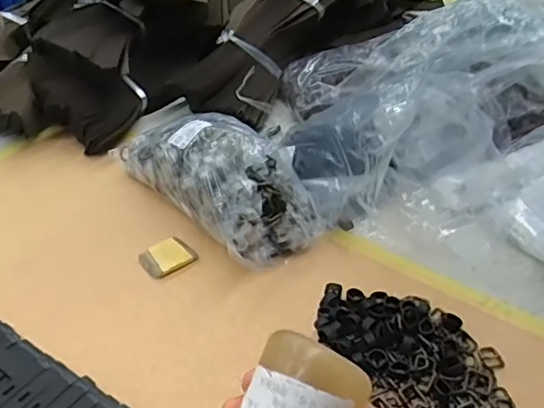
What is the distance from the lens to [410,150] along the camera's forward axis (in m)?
0.733

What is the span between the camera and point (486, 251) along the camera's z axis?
2.093ft

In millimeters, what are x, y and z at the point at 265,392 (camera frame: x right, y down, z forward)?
(-5, 106, 314)

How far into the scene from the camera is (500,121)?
0.704 metres

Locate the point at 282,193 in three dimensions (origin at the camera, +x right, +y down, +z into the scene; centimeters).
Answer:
(1.1, -1.2, 65.5)

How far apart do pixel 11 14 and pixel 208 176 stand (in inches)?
29.44

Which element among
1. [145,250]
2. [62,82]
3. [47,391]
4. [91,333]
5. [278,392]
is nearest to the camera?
[278,392]

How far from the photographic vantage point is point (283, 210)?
647mm

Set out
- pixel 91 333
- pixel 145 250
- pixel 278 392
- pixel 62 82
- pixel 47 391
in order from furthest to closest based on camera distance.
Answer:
pixel 62 82, pixel 145 250, pixel 91 333, pixel 47 391, pixel 278 392

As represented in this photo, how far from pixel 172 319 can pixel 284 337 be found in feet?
0.846

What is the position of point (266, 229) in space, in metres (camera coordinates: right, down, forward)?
(-0.007, 0.029, 0.630)

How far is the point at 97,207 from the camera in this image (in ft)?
2.324

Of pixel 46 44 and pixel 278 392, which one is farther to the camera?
pixel 46 44

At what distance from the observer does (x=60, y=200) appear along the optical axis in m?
0.719

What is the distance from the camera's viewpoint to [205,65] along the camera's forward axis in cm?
86.2

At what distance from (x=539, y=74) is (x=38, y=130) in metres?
0.740

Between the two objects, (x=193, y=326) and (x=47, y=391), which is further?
(x=193, y=326)

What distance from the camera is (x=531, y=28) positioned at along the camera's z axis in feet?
2.505

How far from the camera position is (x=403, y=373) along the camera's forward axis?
1.725ft

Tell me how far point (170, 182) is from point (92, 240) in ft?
0.391

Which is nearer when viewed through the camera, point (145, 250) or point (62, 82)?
point (145, 250)

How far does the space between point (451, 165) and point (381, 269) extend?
0.186 meters

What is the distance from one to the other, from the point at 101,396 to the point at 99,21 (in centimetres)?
69.0
